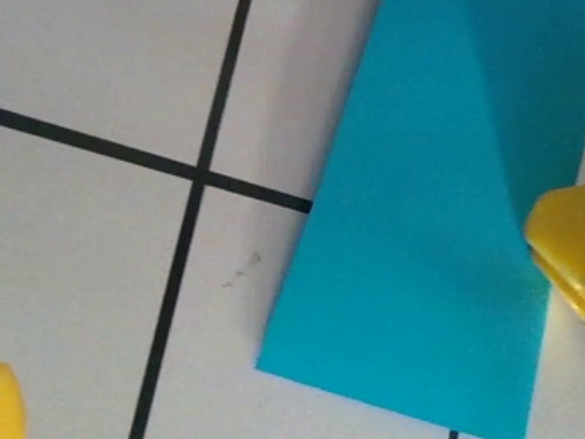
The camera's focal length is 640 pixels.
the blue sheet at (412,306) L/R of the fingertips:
Right.
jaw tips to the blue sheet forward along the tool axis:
88 millimeters.
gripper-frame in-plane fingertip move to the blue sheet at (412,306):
25 millimeters to the right, 54 millimeters down.
